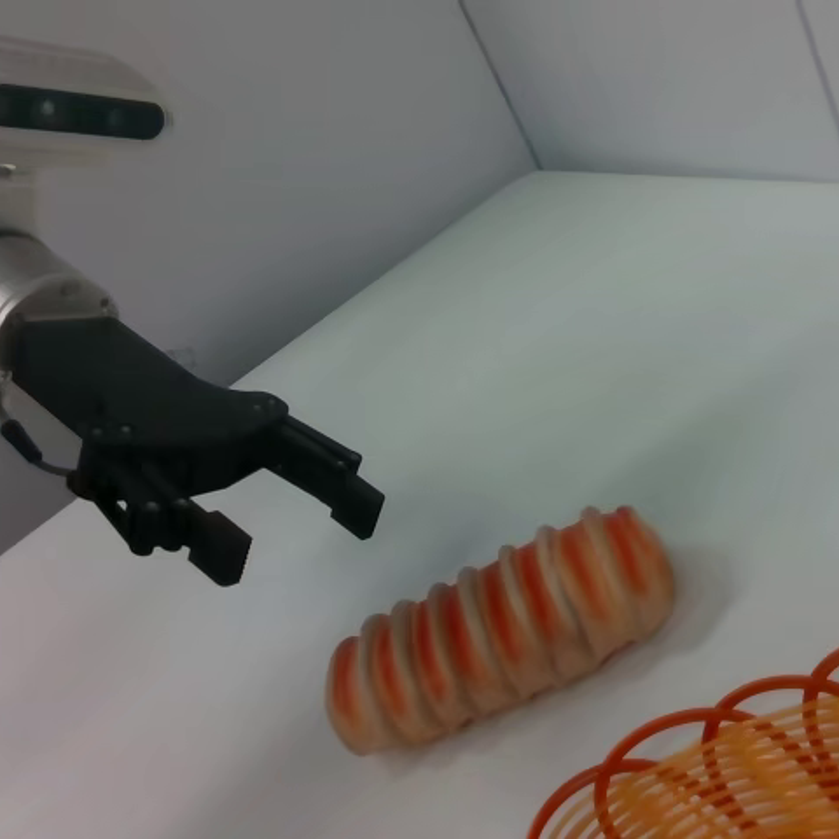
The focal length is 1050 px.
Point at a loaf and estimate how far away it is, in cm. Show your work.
Position in the image: (502, 624)
Endpoints: (330, 719), (666, 551)
Span in the image = √((666 − 330)² + (719 − 551)²) = 376 px
True span ≈ 14.5 cm
Distance from the camera = focal length × true span ÷ span in the image = 1050 × 14.5 ÷ 376 = 40.5 cm
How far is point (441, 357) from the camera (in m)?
0.72
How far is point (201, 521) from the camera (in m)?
0.38
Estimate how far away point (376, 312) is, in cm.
86.4
